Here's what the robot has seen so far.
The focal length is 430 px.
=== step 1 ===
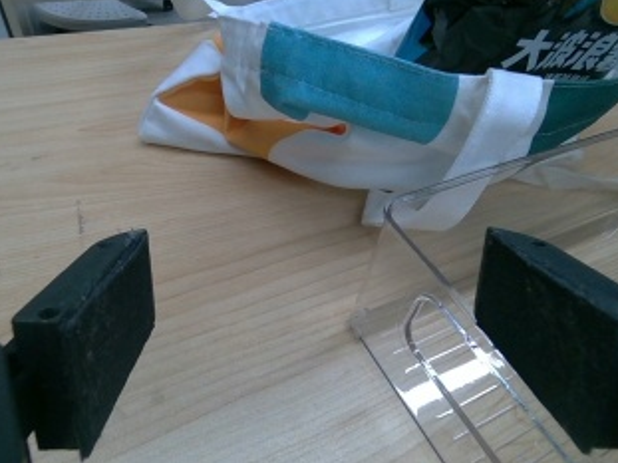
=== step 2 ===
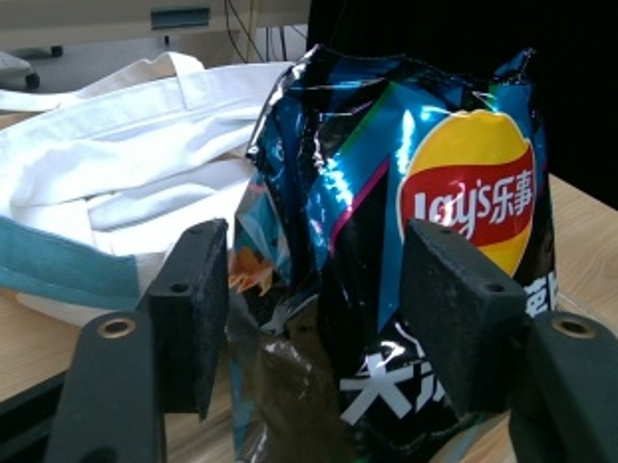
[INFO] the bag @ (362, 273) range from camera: 11.2 centimeters
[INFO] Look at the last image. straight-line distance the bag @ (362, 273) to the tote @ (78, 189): 27.9 centimeters
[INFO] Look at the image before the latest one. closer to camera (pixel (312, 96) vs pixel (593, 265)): pixel (312, 96)
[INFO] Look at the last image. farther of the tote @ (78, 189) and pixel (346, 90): the tote @ (78, 189)
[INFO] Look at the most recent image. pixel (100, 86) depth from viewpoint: 46.1 centimeters
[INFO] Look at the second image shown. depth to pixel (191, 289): 7.2 centimeters
